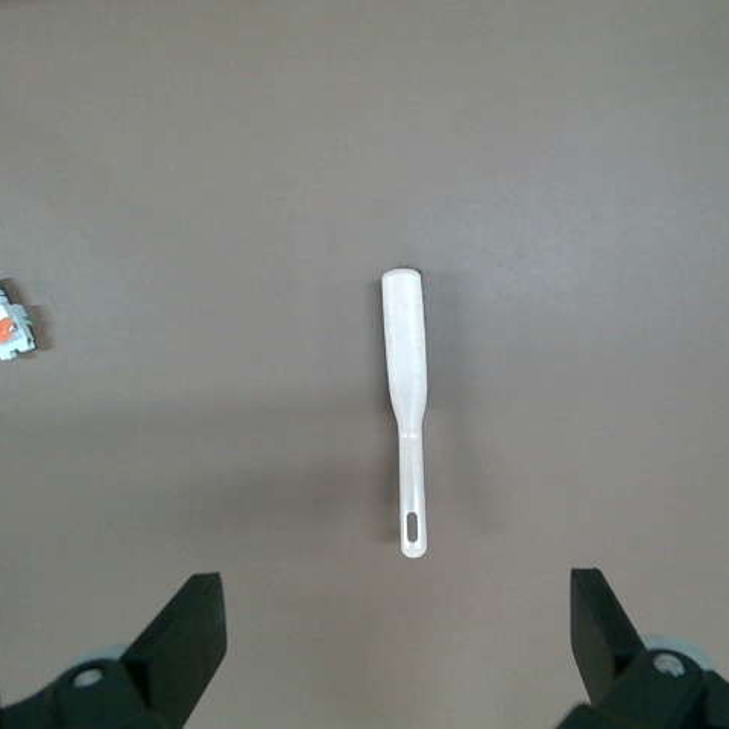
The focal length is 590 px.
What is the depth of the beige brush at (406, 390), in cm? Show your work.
True size ≈ 27.5 cm
Opposite edges: (401, 269), (415, 557)
Size in pixels = √((415 - 401)² + (557 - 269)²) = 288 px
Distance from the camera = focal length · true size / size in pixels = 590 · 27.5 / 288 = 56.3 cm
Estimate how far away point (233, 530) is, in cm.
63.9
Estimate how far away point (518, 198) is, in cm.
60.4
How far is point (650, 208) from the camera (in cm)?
60.4
